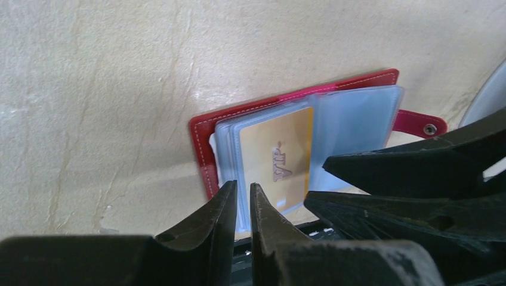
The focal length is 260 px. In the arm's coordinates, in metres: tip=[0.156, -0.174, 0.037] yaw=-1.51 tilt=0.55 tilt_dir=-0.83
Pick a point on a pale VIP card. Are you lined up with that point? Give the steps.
Pale VIP card: pixel (274, 139)
Going straight down, the gripper lands at: (230, 168)
Gap right in the picture ≈ 0.031 m
Gap up in the picture ≈ 0.015 m
Picture right, in the arm's axes = (cos(yaw), sin(yaw)) = (cos(-1.51), sin(-1.51)) = (0.061, -0.998)
Picture up, in the arm's axes = (-sin(yaw), cos(yaw)) = (0.998, 0.061)
Move = gap right × picture right + gap up × picture up = 0.031 × (0.061, -0.998) + 0.015 × (0.998, 0.061) = (0.017, -0.030) m
Target = tip + move = (0.156, -0.174) + (0.017, -0.030) = (0.173, -0.204) m
Distance to move = √(0.017² + (-0.030)²) = 0.034 m
Lined up (within 0.02 m)? 0.034 ≥ 0.02, so no
